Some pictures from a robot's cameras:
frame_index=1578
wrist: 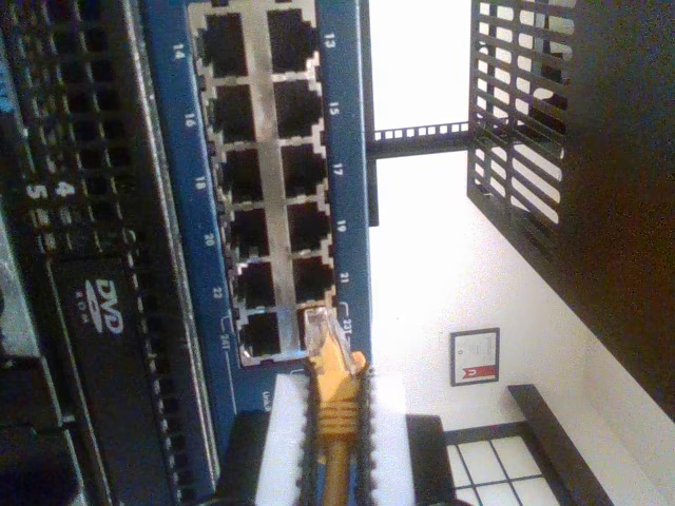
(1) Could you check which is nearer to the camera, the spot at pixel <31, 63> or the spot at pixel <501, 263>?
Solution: the spot at pixel <31, 63>
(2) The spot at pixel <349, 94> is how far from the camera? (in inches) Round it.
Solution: 6 inches
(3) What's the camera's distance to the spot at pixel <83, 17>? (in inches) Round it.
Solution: 5 inches
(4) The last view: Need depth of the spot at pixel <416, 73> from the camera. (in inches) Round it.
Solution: 99 inches
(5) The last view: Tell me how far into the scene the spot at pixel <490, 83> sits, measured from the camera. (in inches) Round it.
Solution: 20 inches
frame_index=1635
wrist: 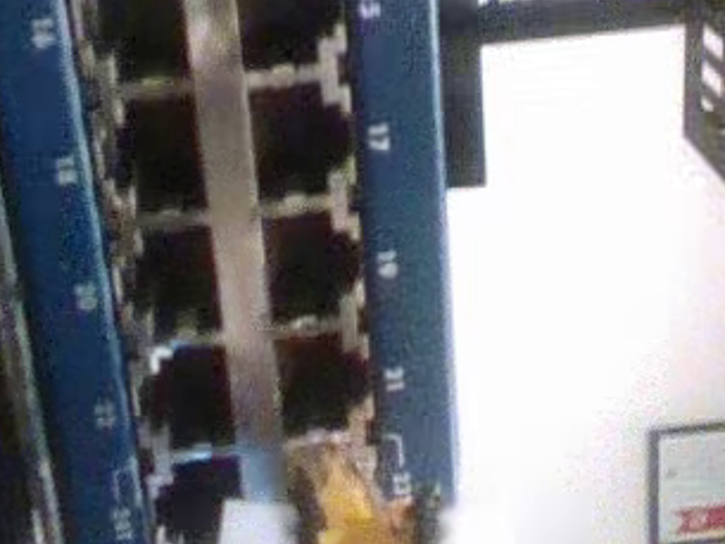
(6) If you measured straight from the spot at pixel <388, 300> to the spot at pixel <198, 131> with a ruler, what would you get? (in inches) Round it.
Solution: 1 inch
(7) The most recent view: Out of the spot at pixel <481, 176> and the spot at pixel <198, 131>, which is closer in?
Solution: the spot at pixel <198, 131>
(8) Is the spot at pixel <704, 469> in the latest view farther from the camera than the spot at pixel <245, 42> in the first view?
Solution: yes
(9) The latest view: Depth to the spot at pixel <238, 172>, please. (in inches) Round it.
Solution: 6 inches
